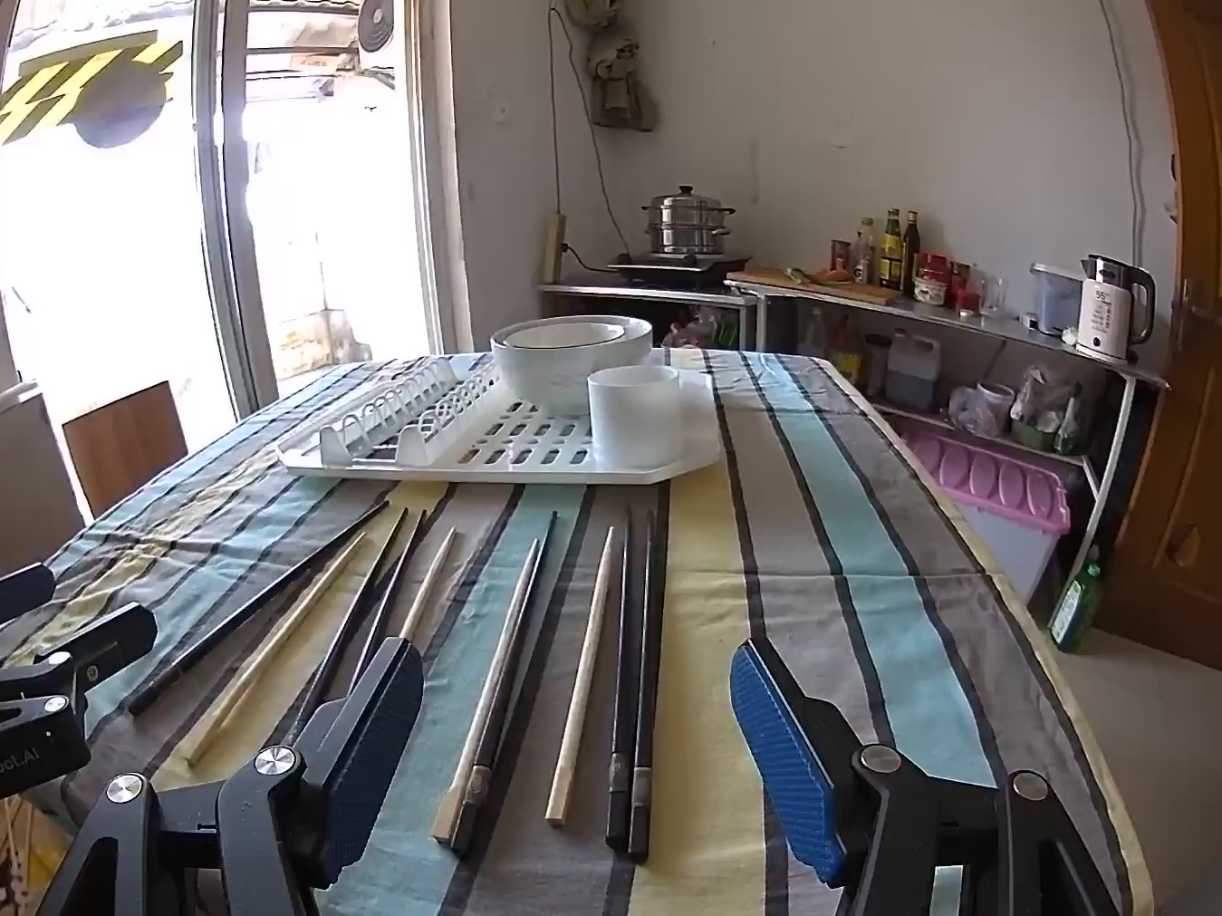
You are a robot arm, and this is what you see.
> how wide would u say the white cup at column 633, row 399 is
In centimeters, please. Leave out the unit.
6.4
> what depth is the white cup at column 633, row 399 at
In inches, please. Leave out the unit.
14.9
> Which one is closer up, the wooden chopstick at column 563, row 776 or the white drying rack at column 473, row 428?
wooden chopstick
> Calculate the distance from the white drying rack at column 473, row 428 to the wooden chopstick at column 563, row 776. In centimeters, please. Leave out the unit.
37.3
